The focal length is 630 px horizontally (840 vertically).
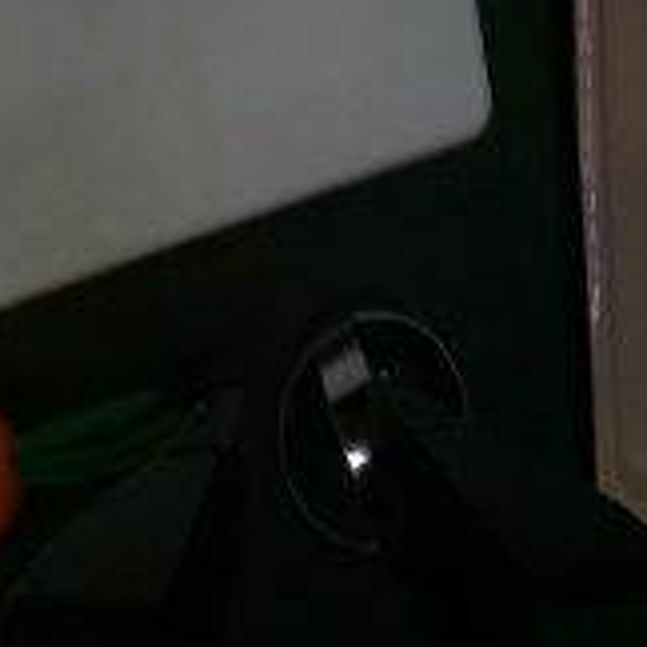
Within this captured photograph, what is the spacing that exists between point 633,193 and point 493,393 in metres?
0.062

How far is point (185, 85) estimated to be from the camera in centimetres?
18.2

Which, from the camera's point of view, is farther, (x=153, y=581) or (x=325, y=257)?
(x=325, y=257)

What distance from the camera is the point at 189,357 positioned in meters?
0.195

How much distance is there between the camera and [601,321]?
201 mm

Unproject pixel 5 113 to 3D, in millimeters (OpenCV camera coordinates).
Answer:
(-94, -47, 180)

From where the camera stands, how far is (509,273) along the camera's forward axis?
200mm

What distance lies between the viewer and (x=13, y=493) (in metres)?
0.176

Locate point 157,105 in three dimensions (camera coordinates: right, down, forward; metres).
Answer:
(-0.049, -0.048, 0.182)

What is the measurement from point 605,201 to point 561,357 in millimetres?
38

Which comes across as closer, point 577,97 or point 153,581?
point 153,581

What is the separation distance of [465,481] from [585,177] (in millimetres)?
126

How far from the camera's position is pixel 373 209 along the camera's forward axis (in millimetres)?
194

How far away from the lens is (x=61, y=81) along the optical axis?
180mm

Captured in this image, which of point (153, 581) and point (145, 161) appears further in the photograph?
point (145, 161)

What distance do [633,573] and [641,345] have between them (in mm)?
146

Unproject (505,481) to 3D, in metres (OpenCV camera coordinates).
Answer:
(0.027, 0.018, 0.096)

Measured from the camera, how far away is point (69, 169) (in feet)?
0.600

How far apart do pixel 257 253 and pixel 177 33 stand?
0.174 ft

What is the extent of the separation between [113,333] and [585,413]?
0.152m

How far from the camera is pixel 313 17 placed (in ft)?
0.593
